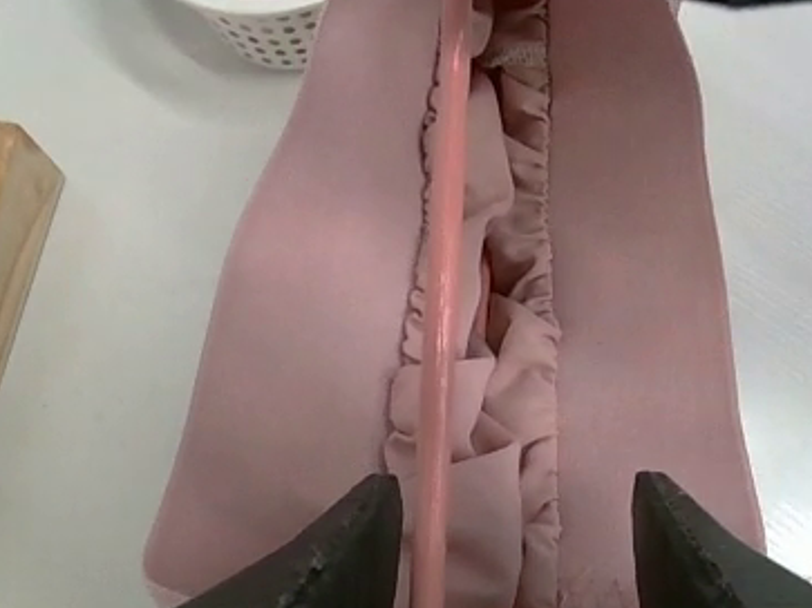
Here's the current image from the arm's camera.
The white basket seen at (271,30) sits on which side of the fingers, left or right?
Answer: left
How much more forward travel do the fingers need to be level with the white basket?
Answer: 35.2 centimetres
